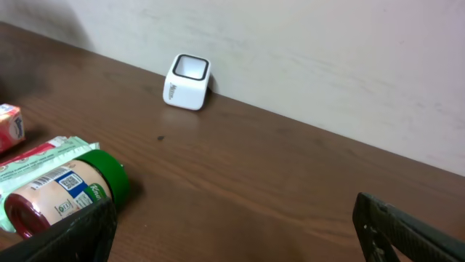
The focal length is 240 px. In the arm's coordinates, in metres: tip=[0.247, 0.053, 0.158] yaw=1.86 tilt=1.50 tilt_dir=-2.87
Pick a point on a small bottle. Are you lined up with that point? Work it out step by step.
Small bottle: pixel (89, 179)
Where the gripper would land if it went straight down: below the picture
Offset right in the picture ~ -0.115 m
Offset up in the picture ~ 0.104 m
Picture right, in the arm's axes = (cos(yaw), sin(yaw)) = (cos(1.86), sin(1.86)) = (-0.285, 0.958)
Picture up, in the arm's axes = (-sin(yaw), cos(yaw)) = (-0.958, -0.285)
Move = offset right * picture right + offset up * picture up = -0.115 * (-0.285, 0.958) + 0.104 * (-0.958, -0.285) = (-0.067, -0.140) m
Target = tip + move = (0.247, 0.053) + (-0.067, -0.140) = (0.180, -0.087) m
Length of the move = sqrt((-0.067)**2 + (-0.140)**2) = 0.155 m
Lined up (within 0.02 m)? 0.155 >= 0.02, so no
